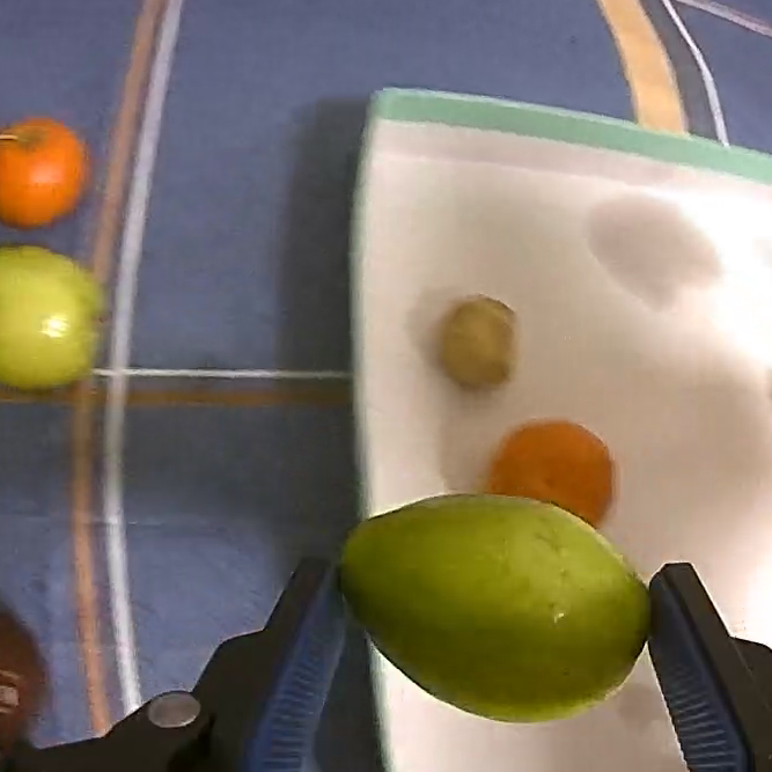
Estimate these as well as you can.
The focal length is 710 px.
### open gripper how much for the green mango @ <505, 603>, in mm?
50 mm

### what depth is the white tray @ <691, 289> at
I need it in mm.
263 mm

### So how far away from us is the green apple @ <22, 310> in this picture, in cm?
15.5 cm

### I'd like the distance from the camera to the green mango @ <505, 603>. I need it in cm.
10.7 cm

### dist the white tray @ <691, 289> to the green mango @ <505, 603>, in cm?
18.7 cm

